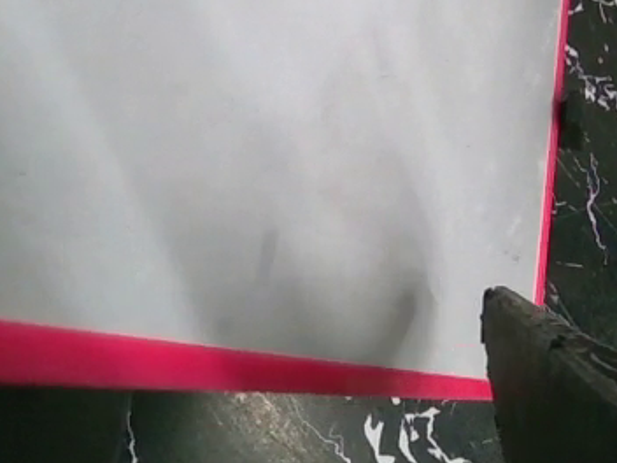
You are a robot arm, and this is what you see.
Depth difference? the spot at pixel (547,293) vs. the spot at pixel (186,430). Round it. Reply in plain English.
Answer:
That's about 6 cm.
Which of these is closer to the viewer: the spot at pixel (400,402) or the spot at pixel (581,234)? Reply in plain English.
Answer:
The spot at pixel (400,402) is in front.
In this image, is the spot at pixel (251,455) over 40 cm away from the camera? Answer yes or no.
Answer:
no
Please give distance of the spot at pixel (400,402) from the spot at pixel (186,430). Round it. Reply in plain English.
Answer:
Around 8 cm, point to point.
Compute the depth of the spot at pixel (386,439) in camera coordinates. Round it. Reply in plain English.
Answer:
Maybe 25 cm.
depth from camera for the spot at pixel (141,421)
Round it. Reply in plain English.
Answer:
22 cm or so.
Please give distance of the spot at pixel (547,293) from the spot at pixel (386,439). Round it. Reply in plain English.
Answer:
It comes to 10 cm.
